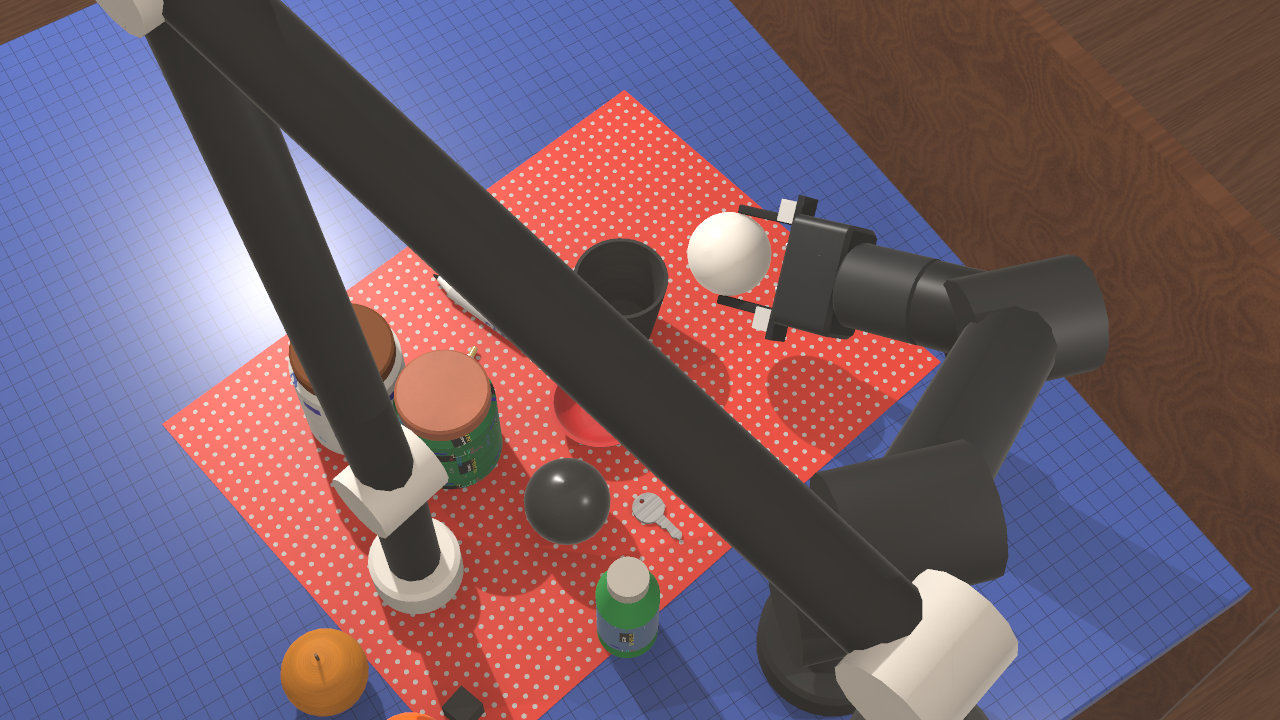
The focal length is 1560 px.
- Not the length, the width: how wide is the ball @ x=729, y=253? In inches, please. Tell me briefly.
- Maybe 2.5 inches.
